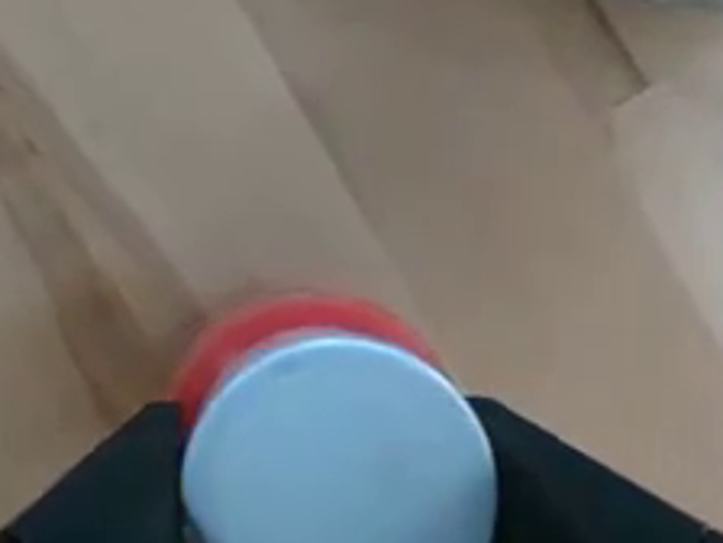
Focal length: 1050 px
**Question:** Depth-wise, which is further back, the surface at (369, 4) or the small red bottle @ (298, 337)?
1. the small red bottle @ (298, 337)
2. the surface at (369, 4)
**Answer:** 2

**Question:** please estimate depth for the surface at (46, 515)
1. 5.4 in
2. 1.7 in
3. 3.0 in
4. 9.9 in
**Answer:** 3

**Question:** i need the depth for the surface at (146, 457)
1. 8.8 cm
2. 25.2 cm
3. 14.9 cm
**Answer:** 1

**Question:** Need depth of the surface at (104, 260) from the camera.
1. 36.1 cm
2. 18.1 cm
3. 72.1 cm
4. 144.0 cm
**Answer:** 2

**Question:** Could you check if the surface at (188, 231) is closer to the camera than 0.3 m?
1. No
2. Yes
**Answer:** 2

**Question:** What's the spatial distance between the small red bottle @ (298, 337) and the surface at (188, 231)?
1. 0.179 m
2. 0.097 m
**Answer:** 2

